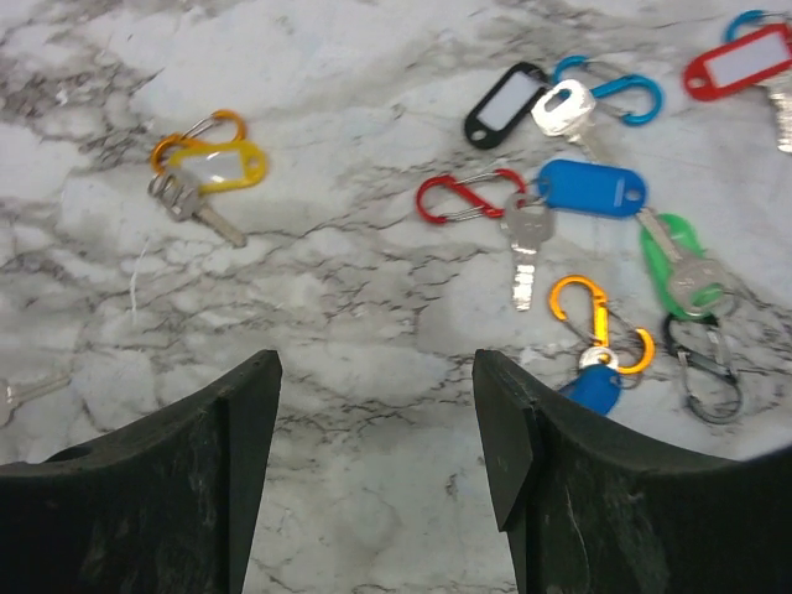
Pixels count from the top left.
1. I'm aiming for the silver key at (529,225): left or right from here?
right
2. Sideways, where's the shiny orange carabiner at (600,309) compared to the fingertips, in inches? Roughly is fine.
4 to the right
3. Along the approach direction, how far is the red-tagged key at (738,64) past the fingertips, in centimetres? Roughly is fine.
14
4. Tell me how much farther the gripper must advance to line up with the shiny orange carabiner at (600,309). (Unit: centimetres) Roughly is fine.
5
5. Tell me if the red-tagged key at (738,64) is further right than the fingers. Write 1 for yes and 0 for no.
1
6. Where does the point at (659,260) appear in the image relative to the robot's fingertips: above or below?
above
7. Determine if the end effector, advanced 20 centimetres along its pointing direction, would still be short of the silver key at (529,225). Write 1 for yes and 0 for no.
0
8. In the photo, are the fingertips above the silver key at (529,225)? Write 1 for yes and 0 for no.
0
